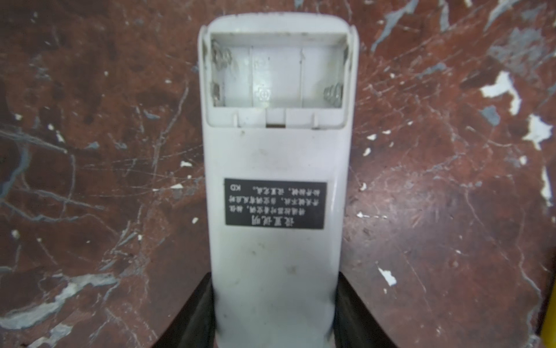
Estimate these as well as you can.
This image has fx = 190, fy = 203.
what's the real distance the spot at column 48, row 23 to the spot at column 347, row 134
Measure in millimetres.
130
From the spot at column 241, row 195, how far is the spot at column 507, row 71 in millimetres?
112
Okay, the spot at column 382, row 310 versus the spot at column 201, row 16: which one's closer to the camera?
spot at column 201, row 16
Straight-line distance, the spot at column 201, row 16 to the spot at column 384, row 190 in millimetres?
102
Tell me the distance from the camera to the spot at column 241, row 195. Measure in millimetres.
71
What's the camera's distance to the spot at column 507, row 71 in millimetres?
76
